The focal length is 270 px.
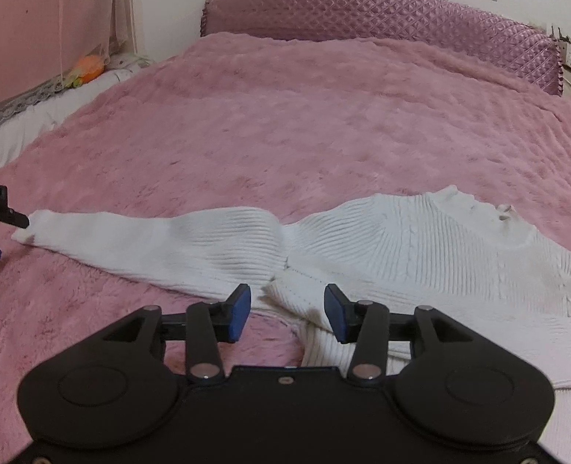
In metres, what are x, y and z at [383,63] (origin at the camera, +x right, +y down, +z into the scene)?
(0.348, -0.600, 0.794)

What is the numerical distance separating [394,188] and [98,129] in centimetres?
72.8

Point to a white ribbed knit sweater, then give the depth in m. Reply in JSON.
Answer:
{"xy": [413, 243], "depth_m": 0.246}

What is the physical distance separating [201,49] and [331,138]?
2.930 feet

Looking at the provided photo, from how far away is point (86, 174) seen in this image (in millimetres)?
379

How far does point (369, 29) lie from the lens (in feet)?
3.225

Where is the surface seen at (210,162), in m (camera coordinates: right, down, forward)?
(-0.109, -0.101, 0.379)

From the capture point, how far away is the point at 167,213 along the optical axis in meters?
0.286

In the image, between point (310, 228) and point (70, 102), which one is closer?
point (310, 228)

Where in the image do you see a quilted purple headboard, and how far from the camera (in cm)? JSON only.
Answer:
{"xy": [377, 23], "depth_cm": 95.7}

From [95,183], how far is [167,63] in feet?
2.385

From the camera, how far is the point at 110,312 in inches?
7.26

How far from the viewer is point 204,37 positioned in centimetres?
100.3

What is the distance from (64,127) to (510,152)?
49.39 inches

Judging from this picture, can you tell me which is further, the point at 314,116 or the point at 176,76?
the point at 176,76

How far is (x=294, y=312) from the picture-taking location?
0.192m

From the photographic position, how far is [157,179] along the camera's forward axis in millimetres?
346

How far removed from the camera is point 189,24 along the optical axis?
1.149 m

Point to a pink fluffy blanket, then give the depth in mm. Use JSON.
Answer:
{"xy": [303, 119], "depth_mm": 527}
